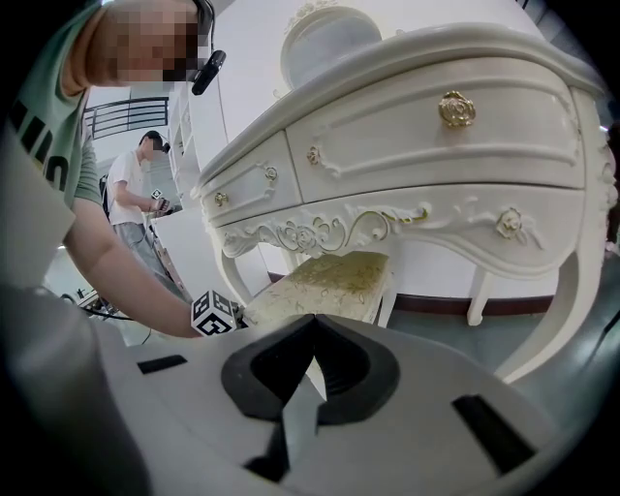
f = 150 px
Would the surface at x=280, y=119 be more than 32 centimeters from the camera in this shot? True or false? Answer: false
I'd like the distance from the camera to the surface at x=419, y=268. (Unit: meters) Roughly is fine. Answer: approximately 0.54 meters
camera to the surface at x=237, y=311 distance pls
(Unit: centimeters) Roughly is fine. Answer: approximately 32 centimeters
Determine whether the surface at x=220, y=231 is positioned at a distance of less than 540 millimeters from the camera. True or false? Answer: true
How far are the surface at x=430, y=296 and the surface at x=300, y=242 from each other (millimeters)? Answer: approximately 678 millimeters
